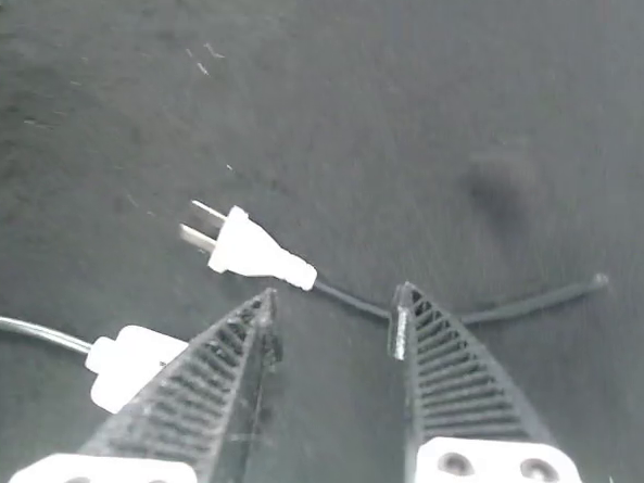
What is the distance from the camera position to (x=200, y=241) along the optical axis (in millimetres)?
196

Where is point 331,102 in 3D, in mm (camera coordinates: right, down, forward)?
(4, -62, 218)

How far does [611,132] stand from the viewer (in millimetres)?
236

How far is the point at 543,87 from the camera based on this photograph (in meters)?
0.236

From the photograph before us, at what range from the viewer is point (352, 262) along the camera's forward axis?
0.664 feet

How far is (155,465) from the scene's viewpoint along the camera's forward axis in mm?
75

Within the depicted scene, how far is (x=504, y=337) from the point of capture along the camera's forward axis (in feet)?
0.670

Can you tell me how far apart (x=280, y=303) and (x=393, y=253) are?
0.052 metres

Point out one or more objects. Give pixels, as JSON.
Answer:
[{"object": "black cord", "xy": [356, 303]}]

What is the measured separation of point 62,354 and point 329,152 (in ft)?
0.425

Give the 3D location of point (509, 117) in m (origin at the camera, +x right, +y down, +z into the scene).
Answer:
(0.087, -0.058, 0.230)

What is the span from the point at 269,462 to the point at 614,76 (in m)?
0.239

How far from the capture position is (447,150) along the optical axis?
0.221 meters

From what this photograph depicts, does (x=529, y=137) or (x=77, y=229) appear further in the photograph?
(x=529, y=137)

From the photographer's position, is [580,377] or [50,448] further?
[580,377]

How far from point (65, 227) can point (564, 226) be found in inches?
8.20

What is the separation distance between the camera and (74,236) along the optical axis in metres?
0.189

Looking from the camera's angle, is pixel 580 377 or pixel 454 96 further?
pixel 454 96
